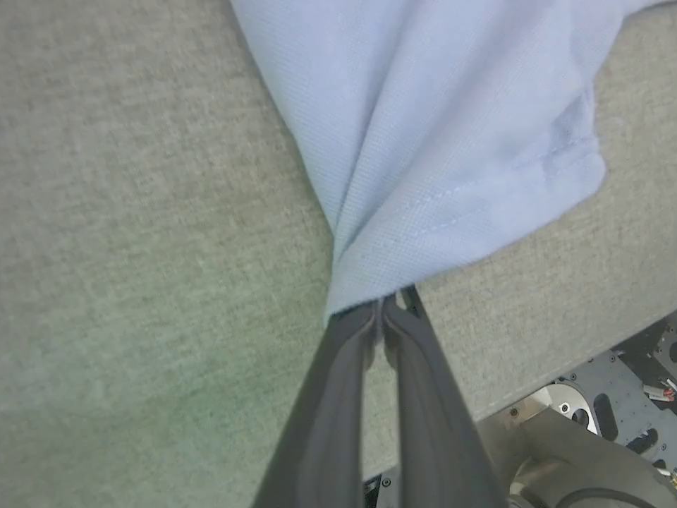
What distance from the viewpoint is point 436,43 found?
0.302ft

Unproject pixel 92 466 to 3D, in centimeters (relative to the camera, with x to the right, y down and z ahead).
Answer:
(-6.9, 5.9, 10.0)

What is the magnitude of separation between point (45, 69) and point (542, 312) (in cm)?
16.5

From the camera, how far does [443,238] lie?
0.094 m

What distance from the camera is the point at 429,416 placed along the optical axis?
2.39 inches

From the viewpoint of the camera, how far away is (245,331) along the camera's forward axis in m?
0.101

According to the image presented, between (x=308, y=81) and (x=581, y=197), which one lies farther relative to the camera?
(x=581, y=197)

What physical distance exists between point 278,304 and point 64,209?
58 mm

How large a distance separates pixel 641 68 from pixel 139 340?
7.42 inches

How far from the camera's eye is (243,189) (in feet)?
0.308

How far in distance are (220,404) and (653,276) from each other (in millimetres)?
174

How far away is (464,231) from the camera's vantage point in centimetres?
9.7

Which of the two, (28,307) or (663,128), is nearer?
(28,307)

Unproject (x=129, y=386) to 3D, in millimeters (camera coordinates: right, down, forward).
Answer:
(-57, 36, 98)

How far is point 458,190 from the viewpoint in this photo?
0.095 metres

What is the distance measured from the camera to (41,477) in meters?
0.098

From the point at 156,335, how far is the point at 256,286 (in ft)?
0.095

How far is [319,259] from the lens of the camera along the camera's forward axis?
0.101 m

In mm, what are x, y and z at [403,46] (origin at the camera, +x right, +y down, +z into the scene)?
(18, -58, 91)
